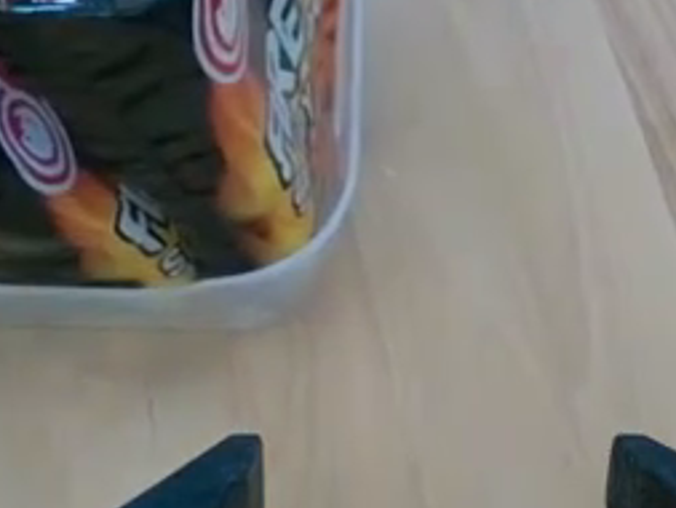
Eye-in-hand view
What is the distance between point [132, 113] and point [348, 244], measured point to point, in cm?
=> ~11.4 cm
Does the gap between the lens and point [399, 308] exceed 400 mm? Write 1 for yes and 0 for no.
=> 0
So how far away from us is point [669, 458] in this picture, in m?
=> ~0.094 m
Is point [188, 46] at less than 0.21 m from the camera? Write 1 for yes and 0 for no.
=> 1
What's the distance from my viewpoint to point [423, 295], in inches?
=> ~9.8 in
